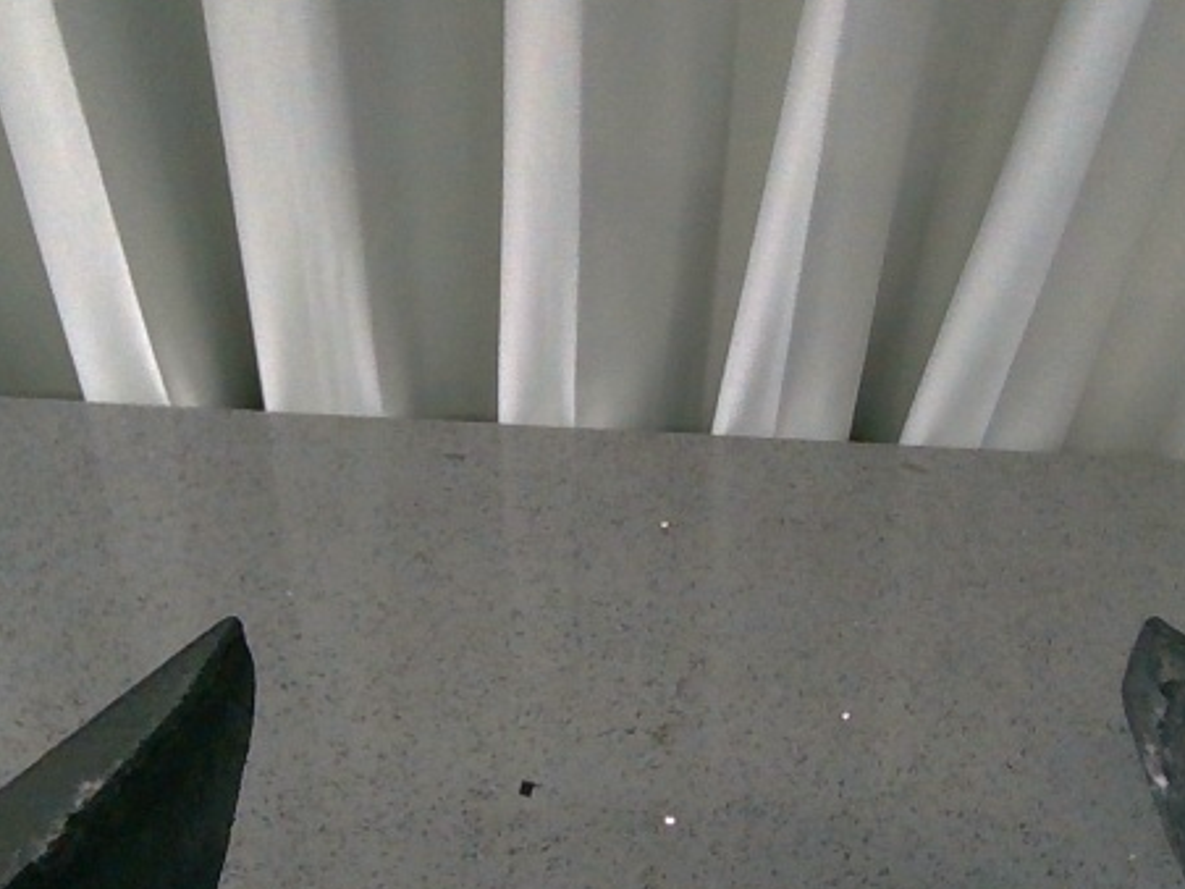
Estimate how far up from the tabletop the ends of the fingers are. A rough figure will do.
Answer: 26 centimeters.
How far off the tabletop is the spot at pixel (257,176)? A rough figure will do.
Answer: 16 centimeters.
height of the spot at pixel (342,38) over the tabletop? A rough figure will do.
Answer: 23 centimeters.
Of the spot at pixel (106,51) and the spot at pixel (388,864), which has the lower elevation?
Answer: The spot at pixel (388,864).
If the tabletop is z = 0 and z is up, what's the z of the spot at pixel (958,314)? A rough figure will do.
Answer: 9 centimeters.
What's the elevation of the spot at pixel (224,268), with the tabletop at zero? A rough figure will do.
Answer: 9 centimeters.
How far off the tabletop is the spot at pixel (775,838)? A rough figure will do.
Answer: 0 centimeters.
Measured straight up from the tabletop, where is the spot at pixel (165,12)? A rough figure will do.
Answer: 24 centimeters.
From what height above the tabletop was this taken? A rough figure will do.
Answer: 34 centimeters.
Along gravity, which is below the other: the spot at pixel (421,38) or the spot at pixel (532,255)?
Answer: The spot at pixel (532,255).
